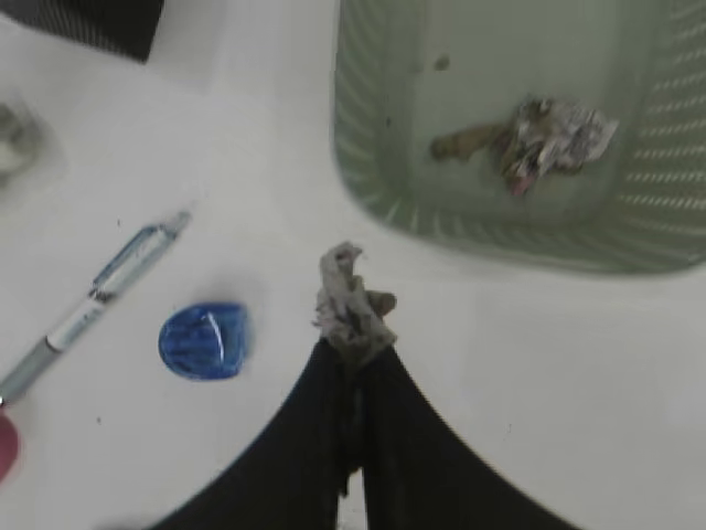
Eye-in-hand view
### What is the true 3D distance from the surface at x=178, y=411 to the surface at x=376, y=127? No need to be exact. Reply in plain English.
The real-world distance between the surface at x=178, y=411 and the surface at x=376, y=127 is approximately 18 centimeters.

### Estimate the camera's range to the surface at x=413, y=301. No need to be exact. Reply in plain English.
The surface at x=413, y=301 lies at roughly 28 centimeters from the camera.

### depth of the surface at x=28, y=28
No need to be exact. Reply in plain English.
The surface at x=28, y=28 appears at a camera distance of 29 centimeters.

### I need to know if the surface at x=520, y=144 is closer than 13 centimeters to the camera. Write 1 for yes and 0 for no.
0

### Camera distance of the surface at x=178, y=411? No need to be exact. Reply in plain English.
From where the picture was taken, the surface at x=178, y=411 is about 29 centimeters away.

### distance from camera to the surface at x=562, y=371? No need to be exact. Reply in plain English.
The camera sees the surface at x=562, y=371 at a depth of 28 centimeters.

